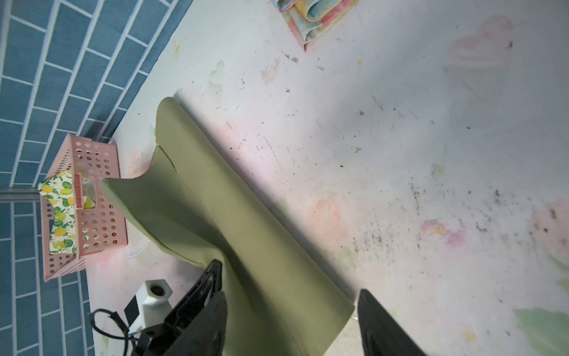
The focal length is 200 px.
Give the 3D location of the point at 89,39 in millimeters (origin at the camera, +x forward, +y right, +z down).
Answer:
(359, -357, -246)

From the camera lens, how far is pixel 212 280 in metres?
0.224

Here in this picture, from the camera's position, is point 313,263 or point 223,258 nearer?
point 313,263

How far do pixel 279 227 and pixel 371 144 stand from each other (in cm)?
12.1

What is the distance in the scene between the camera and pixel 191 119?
31.0cm

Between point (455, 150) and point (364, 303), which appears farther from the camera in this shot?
point (455, 150)

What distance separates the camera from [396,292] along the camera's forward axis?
0.170m

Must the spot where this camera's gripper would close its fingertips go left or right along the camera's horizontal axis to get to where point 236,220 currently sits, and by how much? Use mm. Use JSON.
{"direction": "left", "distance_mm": 62}

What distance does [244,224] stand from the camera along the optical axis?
0.230 metres

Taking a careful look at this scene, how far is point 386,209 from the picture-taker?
17.6cm

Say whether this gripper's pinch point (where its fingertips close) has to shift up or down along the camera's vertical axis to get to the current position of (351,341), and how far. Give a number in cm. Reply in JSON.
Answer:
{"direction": "down", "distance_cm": 8.6}

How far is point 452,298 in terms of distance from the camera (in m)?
0.150

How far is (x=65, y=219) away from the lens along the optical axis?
57.2 centimetres

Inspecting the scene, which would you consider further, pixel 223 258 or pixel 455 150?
pixel 223 258

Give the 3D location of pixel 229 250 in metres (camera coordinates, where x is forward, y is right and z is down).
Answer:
(0.257, -0.076, 0.077)

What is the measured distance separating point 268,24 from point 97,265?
724mm

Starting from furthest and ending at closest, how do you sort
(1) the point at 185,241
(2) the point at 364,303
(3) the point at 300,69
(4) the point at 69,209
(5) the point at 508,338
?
(4) the point at 69,209, (1) the point at 185,241, (3) the point at 300,69, (5) the point at 508,338, (2) the point at 364,303

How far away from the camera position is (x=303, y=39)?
0.701 ft

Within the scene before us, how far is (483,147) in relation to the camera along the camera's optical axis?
0.470ft

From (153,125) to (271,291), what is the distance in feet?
1.278

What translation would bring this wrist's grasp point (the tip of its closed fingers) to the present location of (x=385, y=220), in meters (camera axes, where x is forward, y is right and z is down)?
(0.082, 0.085, -0.023)

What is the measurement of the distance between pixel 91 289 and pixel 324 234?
76.6 centimetres

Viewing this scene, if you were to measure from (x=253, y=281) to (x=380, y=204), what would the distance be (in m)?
0.162

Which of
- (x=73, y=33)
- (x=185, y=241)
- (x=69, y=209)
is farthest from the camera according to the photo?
(x=69, y=209)

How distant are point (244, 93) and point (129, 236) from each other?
41.8 cm

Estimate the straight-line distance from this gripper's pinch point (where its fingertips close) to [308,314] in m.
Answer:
0.110

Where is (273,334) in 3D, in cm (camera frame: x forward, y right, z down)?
(22.5, -1.8, 15.5)
